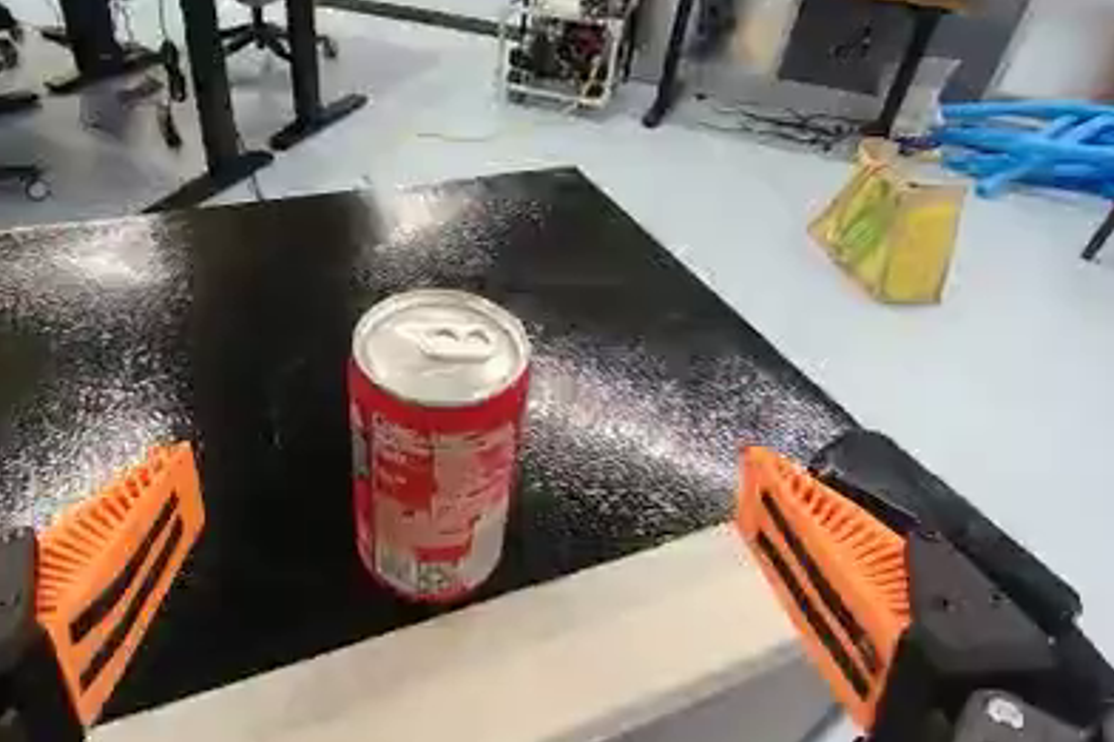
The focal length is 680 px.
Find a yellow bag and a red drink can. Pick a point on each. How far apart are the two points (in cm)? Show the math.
Yellow bag: pixel (893, 220), depth ≈ 187.8 cm
Red drink can: pixel (441, 453), depth ≈ 19.7 cm
Offset across the image ≈ 122.1 cm
Depth offset = 187.8 - 19.7 = 168.1 cm
Straight-line distance = √(offset across the image² + depth offset²) = √(122.1² + 168.1²) = 207.8 cm
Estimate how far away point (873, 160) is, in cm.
204.8
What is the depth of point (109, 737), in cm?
21.2
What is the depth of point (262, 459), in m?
0.306
